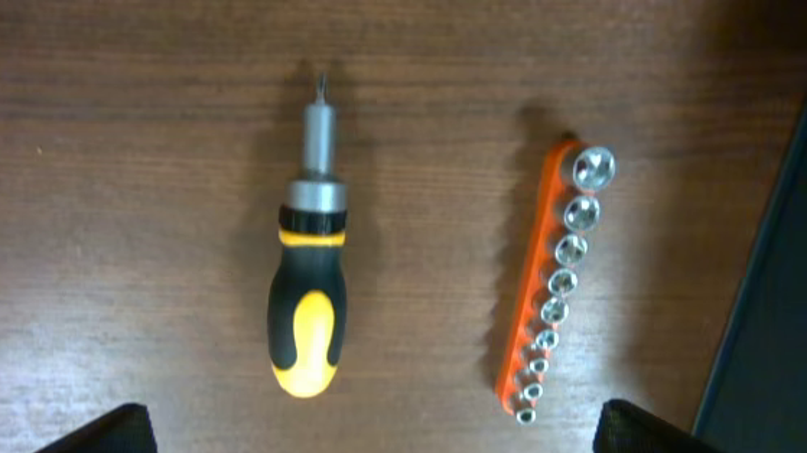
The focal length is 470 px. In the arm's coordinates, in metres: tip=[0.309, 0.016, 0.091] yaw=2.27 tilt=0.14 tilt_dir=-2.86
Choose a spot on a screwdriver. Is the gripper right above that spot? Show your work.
Screwdriver: at (308, 286)
Going straight down, the gripper lands at: (361, 260)
Gap right in the picture ≈ -0.019 m
Gap up in the picture ≈ 0.000 m
Picture right, in the arm's axes = (cos(yaw), sin(yaw)) = (cos(2.27), sin(2.27)) = (-0.644, 0.765)
Picture up, in the arm's axes = (-sin(yaw), cos(yaw)) = (-0.765, -0.644)
Move = gap right · picture right + gap up · picture up = -0.019 · (-0.644, 0.765) + 0.000 · (-0.765, -0.644) = (0.012, -0.015) m
Target = tip + move = (0.309, 0.016) + (0.012, -0.015) = (0.321, 0.001) m
Length of the move = √(0.012² + (-0.015)²) = 0.019 m
Lined up (within 0.02 m)? 0.019 < 0.02, so yes
